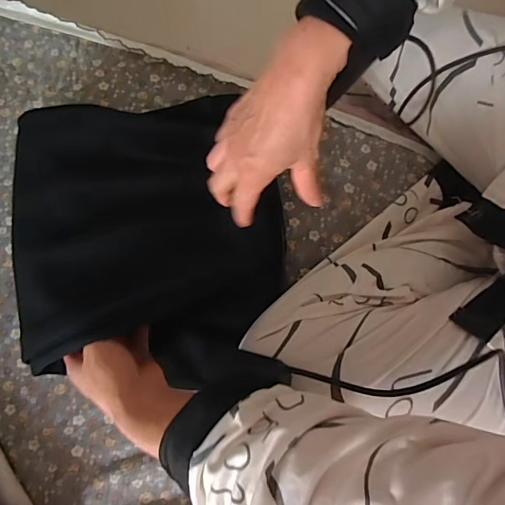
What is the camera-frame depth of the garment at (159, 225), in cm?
43.4
